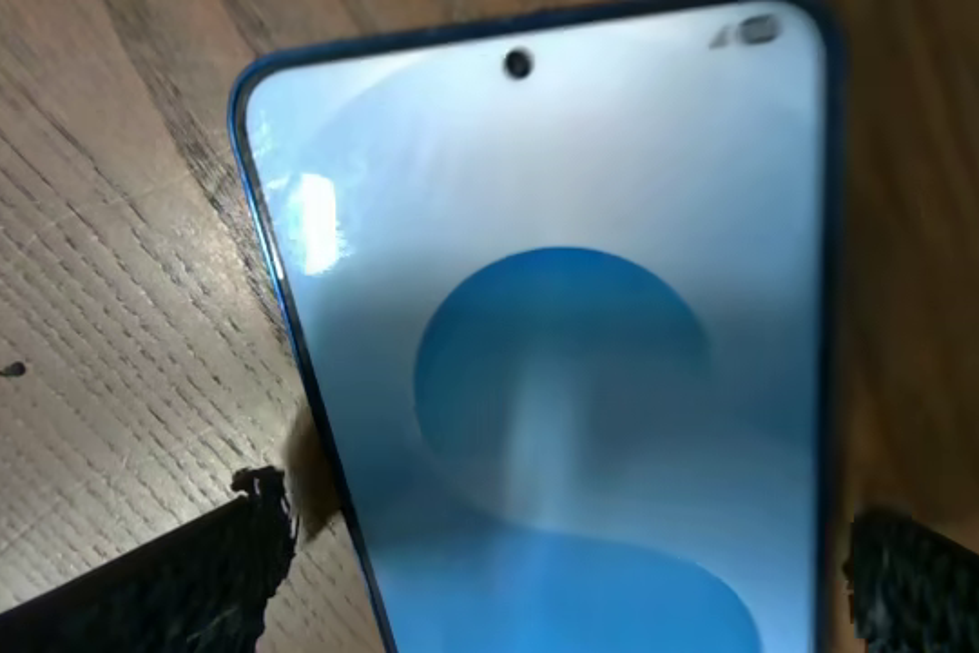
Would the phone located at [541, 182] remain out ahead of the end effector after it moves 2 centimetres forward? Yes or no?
no
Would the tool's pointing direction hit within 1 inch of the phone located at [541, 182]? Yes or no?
no
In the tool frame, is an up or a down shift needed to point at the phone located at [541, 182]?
up
